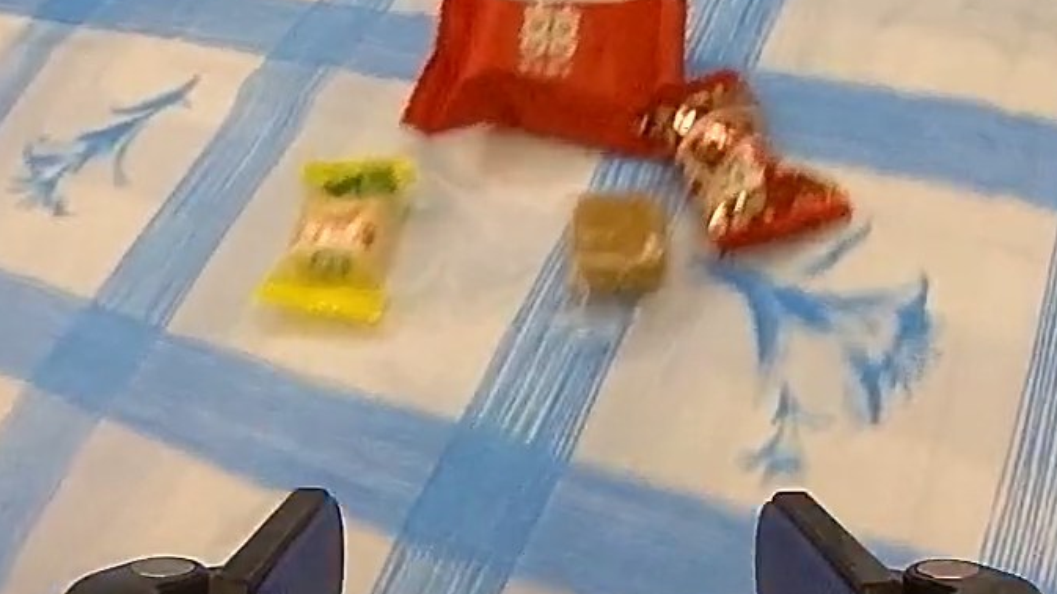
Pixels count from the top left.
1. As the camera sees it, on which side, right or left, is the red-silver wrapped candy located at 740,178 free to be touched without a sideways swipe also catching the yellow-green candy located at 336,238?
right
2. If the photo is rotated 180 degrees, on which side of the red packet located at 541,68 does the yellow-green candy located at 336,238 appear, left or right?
right
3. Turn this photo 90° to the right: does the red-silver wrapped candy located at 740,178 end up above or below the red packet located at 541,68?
below
